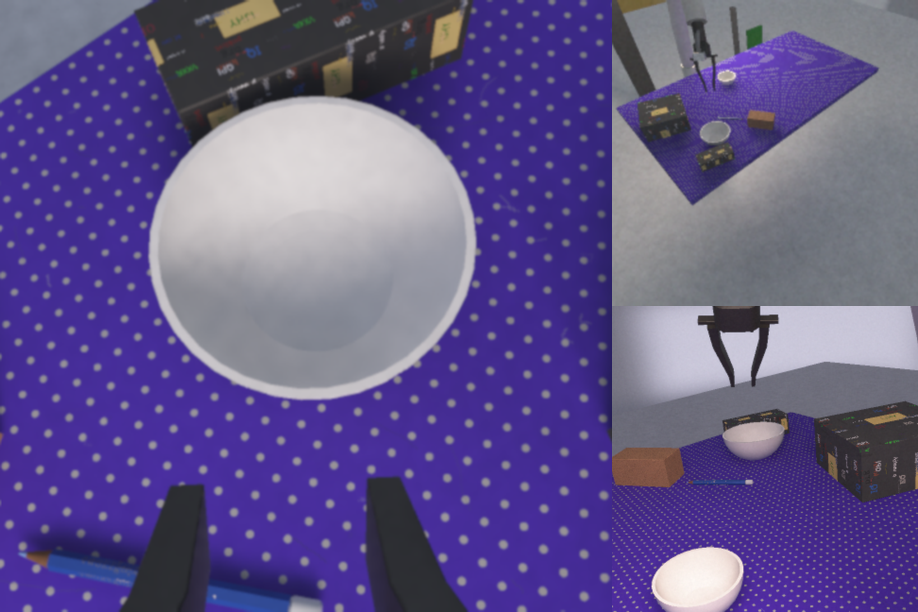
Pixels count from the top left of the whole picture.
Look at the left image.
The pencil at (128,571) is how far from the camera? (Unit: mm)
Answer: around 260 mm
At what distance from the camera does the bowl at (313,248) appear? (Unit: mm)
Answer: around 298 mm
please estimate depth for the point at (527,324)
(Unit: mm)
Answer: around 286 mm
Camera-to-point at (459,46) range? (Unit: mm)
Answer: around 316 mm
